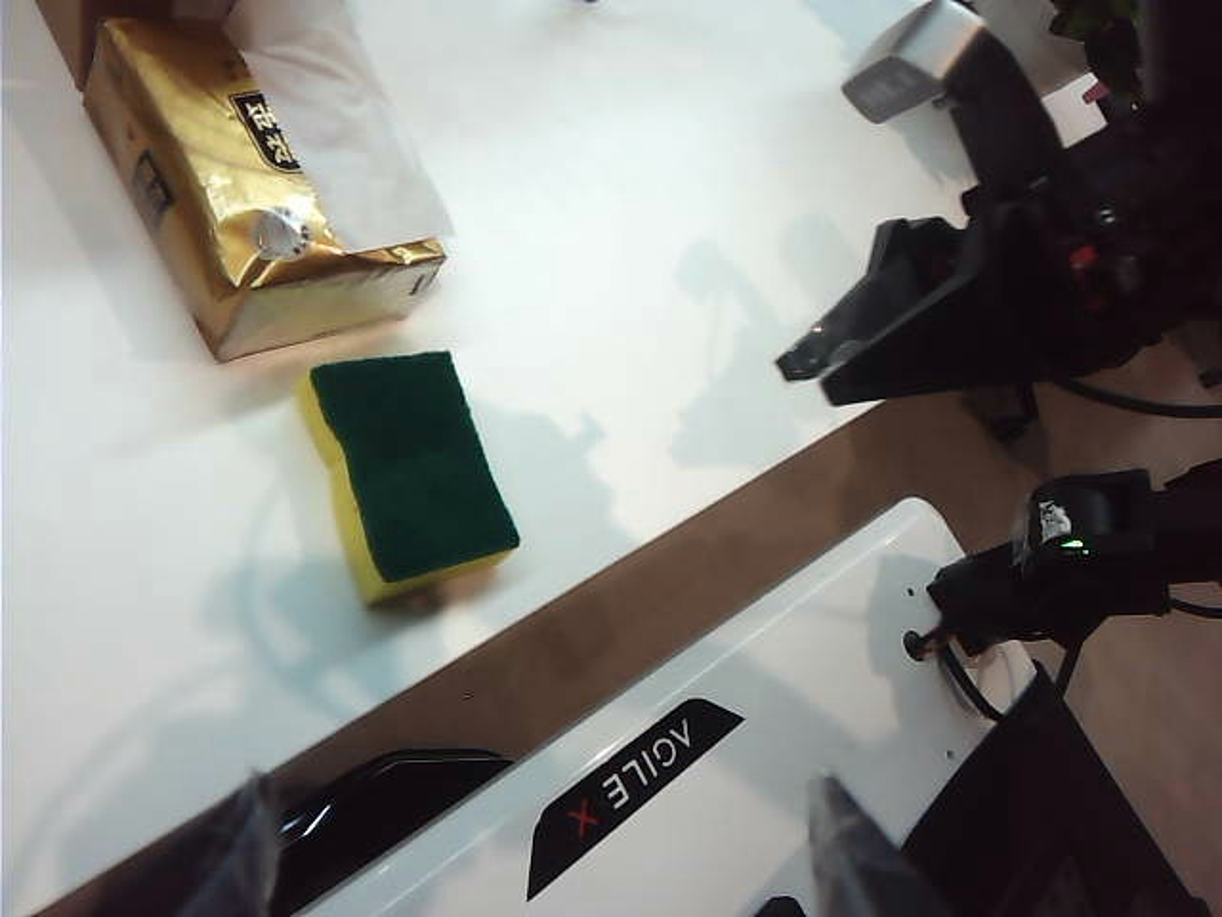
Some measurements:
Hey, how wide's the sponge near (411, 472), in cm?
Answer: Approx. 7.0 cm.
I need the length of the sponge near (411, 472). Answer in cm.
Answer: Approx. 10.4 cm.
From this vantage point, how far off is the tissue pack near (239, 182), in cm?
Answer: Approx. 35.8 cm.
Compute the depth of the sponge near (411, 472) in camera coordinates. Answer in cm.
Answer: Approx. 39.0 cm.
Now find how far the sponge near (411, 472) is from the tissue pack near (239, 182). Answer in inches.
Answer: Approx. 5.5 in.
